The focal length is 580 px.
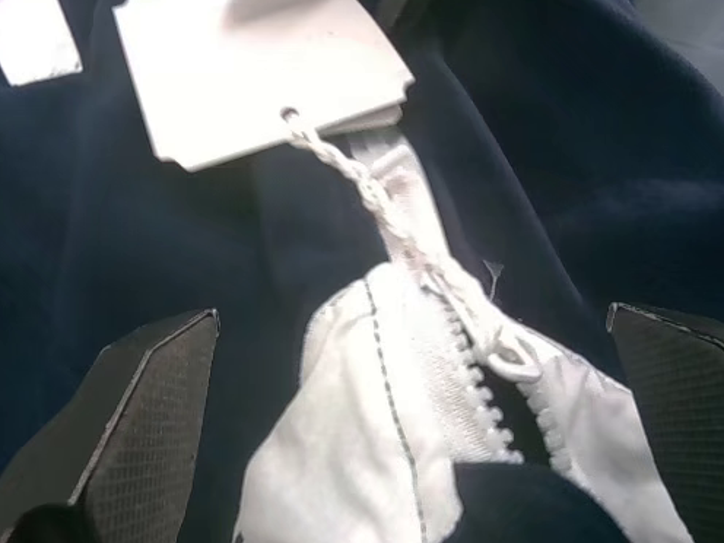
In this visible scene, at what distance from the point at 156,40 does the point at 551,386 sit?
138 millimetres

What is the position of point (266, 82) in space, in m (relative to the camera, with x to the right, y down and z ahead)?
(-0.025, -0.050, 0.153)

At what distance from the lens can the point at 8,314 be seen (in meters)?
0.124

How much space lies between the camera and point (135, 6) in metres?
0.170

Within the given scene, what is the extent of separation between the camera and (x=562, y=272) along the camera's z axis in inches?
5.27

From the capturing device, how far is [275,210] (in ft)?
0.460

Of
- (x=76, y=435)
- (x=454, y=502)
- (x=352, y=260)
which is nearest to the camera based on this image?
(x=76, y=435)

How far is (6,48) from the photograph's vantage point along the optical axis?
0.542 ft

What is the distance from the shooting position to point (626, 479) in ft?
0.342

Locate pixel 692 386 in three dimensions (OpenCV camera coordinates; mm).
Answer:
(46, 16, 81)

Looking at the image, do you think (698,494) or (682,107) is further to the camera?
(682,107)

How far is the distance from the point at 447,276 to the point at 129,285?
0.070 meters

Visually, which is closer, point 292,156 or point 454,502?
point 454,502

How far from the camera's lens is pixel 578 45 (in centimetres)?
17.4

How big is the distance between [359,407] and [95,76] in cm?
12.4

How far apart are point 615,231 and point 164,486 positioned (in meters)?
0.126

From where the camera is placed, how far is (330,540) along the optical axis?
0.089m

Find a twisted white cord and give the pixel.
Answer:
(351, 174)
